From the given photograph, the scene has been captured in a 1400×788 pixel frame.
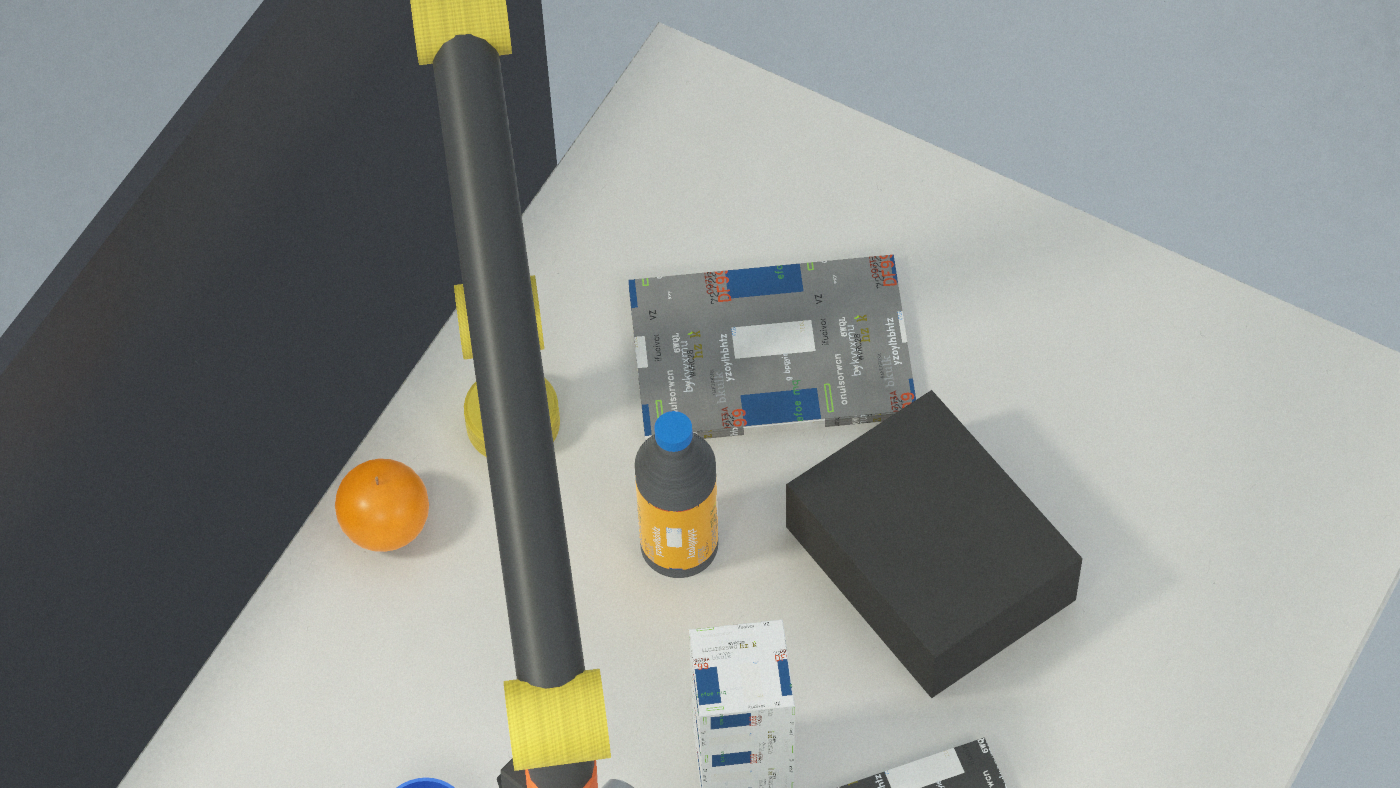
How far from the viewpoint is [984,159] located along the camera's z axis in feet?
13.995

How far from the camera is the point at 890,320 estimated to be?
119.04 inches

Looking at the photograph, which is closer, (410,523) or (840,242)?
(410,523)

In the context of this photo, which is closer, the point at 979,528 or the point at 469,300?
the point at 469,300

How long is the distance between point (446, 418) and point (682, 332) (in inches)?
8.59

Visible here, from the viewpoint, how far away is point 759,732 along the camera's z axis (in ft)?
8.770

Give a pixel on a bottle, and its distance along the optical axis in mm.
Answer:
(677, 498), 2795 mm

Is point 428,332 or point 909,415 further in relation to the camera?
point 428,332

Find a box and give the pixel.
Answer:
[742, 706]

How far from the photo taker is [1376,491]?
9.652ft

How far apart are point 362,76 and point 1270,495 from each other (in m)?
0.858

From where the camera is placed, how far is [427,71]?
3.133 metres

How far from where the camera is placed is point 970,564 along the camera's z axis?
2.828 m

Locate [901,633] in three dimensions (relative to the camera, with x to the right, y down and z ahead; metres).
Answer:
(0.164, 0.195, 2.825)

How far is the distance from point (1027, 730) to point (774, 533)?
276mm

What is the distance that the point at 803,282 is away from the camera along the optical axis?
3.045 m

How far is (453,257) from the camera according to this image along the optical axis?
3.394 m

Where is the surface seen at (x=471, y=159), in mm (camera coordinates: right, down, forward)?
(-160, -165, 2437)

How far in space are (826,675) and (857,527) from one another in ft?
0.414
